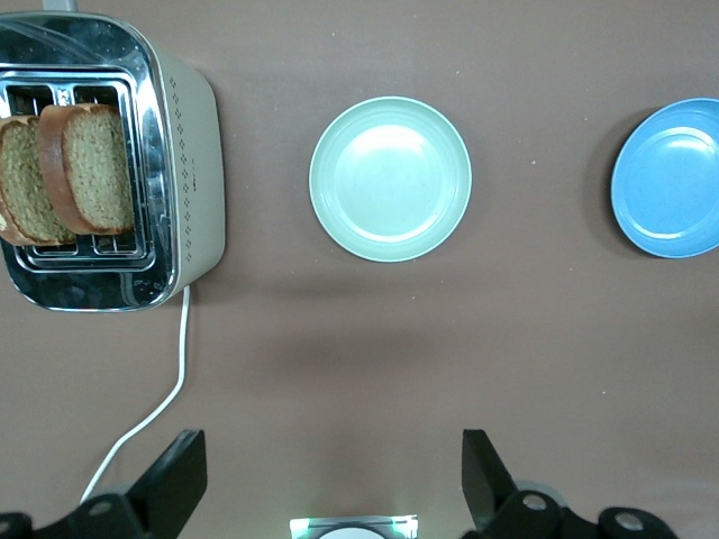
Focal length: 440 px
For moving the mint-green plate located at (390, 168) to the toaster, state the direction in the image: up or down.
up
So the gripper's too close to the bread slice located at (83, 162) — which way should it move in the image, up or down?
down
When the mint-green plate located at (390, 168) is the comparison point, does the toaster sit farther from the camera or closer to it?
closer
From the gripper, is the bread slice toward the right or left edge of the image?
left
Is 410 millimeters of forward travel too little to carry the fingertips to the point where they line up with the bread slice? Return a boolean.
false
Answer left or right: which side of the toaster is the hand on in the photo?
right
